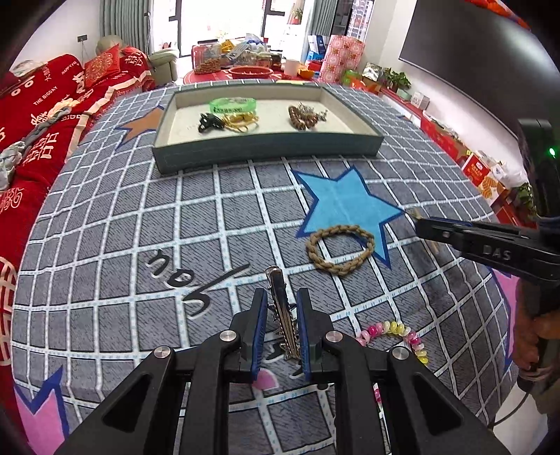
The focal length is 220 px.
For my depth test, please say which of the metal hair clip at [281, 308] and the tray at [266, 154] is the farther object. tray
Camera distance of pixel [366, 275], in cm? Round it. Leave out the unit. 17
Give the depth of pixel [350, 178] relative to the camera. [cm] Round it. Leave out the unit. 24
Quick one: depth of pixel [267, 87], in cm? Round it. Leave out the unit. 33
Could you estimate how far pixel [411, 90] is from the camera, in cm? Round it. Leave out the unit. 162
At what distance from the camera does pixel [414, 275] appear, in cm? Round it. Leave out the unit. 17
